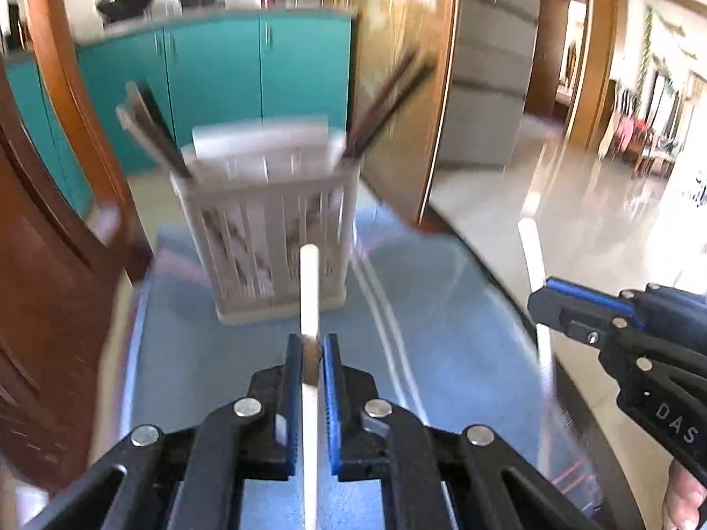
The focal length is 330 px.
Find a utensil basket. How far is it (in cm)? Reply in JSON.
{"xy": [270, 234], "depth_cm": 24.7}
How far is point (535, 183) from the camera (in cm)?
176.8
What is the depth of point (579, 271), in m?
1.197
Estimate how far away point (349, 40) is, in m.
1.253
